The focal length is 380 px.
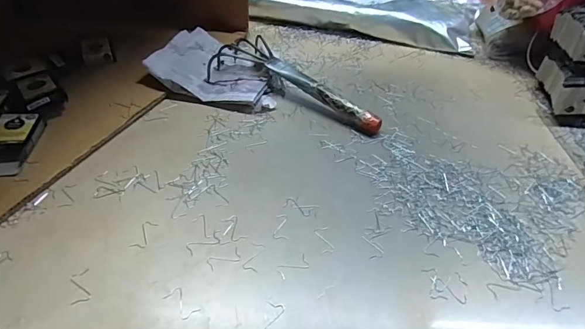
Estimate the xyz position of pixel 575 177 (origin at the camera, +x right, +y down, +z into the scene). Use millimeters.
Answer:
(384, 18, 517)

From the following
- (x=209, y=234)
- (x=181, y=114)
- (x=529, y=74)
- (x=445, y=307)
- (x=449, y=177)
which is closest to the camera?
(x=445, y=307)

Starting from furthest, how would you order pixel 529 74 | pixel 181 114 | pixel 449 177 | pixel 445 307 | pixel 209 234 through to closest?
pixel 529 74
pixel 181 114
pixel 449 177
pixel 209 234
pixel 445 307

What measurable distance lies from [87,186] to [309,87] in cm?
33.9

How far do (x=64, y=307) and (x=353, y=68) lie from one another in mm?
574

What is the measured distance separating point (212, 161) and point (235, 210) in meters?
0.091

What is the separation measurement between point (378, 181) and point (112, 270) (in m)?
0.330

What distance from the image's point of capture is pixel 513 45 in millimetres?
746

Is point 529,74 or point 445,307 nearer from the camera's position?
point 445,307

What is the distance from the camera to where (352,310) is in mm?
378

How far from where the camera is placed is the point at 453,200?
1.596ft

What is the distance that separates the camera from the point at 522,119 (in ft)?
2.046

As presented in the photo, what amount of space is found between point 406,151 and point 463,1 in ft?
1.524

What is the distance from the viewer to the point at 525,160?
0.548 metres

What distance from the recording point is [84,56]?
0.649 metres

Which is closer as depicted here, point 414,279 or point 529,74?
point 414,279

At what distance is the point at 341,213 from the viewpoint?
46.7 cm

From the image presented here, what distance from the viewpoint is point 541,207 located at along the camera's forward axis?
480 mm

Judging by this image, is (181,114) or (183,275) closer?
(183,275)

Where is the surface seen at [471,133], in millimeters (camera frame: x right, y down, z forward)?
(278, -48, 593)

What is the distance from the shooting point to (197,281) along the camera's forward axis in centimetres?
39.3

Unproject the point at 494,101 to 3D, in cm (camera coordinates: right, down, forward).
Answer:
(34.9, -10.9, 65.9)

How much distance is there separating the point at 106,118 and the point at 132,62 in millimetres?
159
